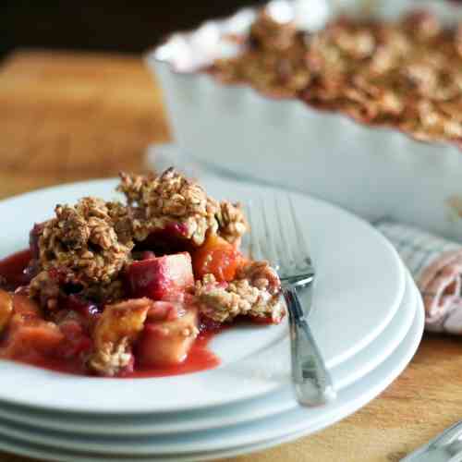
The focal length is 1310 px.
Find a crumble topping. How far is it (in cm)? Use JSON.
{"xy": [178, 208], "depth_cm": 53.1}
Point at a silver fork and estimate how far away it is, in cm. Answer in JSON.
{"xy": [292, 283], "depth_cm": 54.7}
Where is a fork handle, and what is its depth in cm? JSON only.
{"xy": [306, 355], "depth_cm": 47.9}
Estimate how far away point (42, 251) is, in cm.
52.5
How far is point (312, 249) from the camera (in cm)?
58.4
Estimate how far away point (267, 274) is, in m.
0.53
